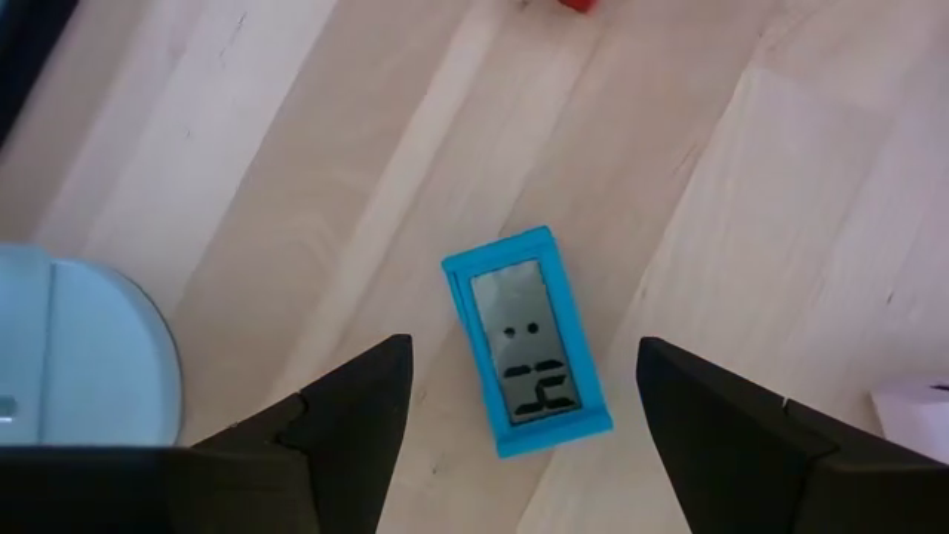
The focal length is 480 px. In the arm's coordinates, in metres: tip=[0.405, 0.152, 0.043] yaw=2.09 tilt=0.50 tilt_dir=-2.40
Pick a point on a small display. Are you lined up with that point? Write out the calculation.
Small display: at (512, 301)
Where the gripper would land: (527, 351)
Gap right in the image ≈ -0.004 m
Gap up in the image ≈ 0.015 m
Image right, in the arm's axes = (cos(yaw), sin(yaw)) = (cos(2.09), sin(2.09)) = (-0.496, 0.868)
Image up, in the arm's axes = (-sin(yaw), cos(yaw)) = (-0.868, -0.496)
Move = gap right × image right + gap up × image up = -0.004 × (-0.496, 0.868) + 0.015 × (-0.868, -0.496) = (-0.011, -0.011) m
Goal = tip + move = (0.405, 0.152) + (-0.011, -0.011) = (0.394, 0.141) m
Length of the move = √((-0.011)² + (-0.011)²) = 0.016 m
Lined up (within 0.02 m)? 0.016 < 0.02, so yes
